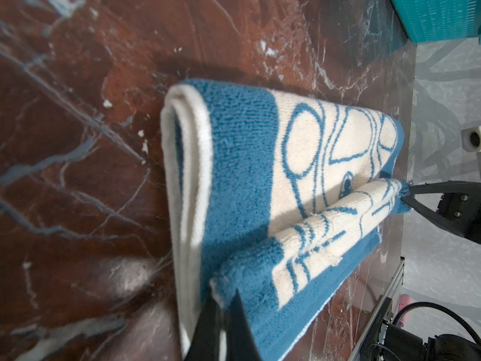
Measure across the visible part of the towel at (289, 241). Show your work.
Actual span ≈ 17.7 cm
Edge pixels: (279, 91), (297, 339)
Span in pixels = √((297 − 279)² + (339 − 91)²) = 249 px
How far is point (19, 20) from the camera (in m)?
0.062
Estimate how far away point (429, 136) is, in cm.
55.7
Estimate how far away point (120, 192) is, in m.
0.084
